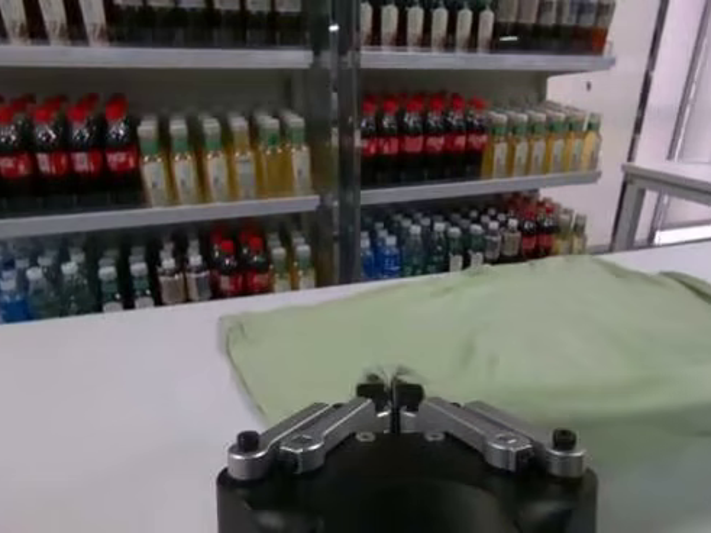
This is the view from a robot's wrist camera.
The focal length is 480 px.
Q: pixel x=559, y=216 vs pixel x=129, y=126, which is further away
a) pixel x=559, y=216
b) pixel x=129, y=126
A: a
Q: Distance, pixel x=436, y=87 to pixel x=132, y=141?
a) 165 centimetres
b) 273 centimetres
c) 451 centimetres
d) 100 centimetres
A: d
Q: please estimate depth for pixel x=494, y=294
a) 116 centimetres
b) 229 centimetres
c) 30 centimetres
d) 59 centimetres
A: d
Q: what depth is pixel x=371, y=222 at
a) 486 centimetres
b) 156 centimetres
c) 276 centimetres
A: b
